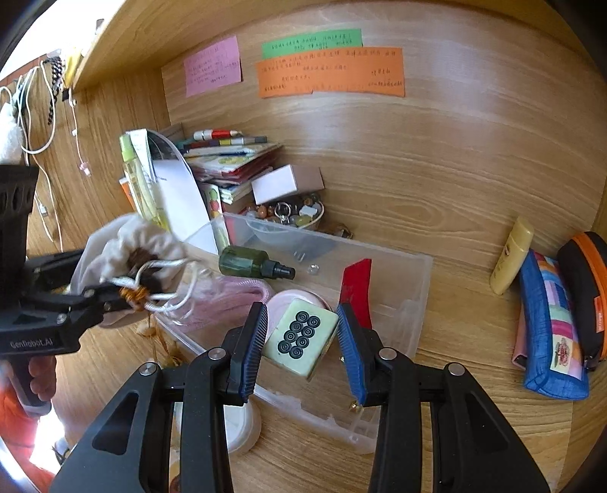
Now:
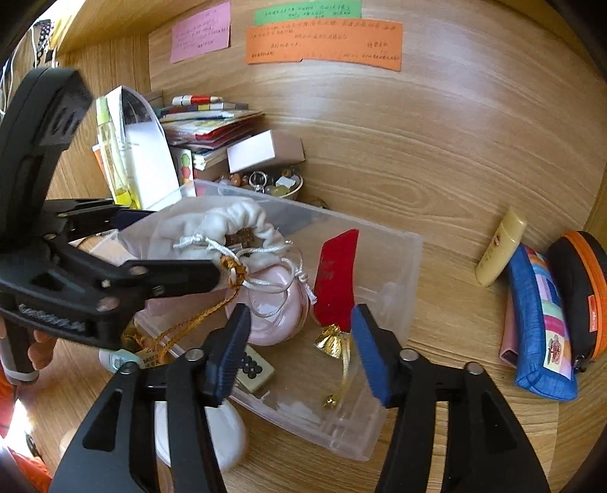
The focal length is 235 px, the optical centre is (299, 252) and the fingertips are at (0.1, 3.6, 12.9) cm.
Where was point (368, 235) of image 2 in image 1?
[384, 259]
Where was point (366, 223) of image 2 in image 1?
[380, 249]
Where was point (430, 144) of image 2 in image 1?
[438, 164]
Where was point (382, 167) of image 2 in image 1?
[396, 190]
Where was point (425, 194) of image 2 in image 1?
[437, 212]
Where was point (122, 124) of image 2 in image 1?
[150, 161]
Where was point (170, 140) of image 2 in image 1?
[197, 176]
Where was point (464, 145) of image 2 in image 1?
[470, 162]
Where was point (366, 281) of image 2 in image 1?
[387, 299]
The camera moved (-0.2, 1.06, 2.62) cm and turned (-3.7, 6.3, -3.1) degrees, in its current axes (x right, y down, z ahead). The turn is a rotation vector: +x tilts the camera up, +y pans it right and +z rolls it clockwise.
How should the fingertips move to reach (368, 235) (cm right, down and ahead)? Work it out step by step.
Same point in image 1: (384, 259)
Lens distortion: small
Without the rotation = (384, 259) rotated by (3.7, -6.3, 3.1) degrees = (356, 248)
Shift in y = 248 − 235 = 13 px
Pixels from centre = 248 − 252 = -4 px
Depth = (focal length × move down − pixels from centre × move ahead) ÷ shift = (235 × 1.06 − (-4) × 2.62) ÷ 13 = (249.1 − (-10.48)) ÷ 13 = 259.58 ÷ 13 = 20.0 cm
Right of the camera = (x − centre x) × depth ÷ focal length = (368 − 299) × 20.0 ÷ 235 = 5.9 cm
Down from the camera = (y − centre y) × depth ÷ focal length = (235 − 252) × 20.0 ÷ 235 = -1.4 cm
From the fingertips = (right, down, depth) − fingertips = (5.9, -1.4, 20.0) − (0.1, 3.6, 12.9) = (5.8, -5.0, 7.1) cm
Is that point where the fingertips would close? no
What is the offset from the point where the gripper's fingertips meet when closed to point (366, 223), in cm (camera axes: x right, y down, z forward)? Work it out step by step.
Same point in image 1: (380, 249)
Lens distortion: too large to triangulate
Depth ≈ 18.8 cm
Right of the camera ≈ 5.5 cm
Down from the camera ≈ -2.4 cm
From the fingertips = (right, down, depth) − fingertips = (5.5, -2.4, 18.8) − (0.1, 3.6, 12.9) = (5.4, -6.0, 5.9) cm
Is that point where the fingertips would close? no
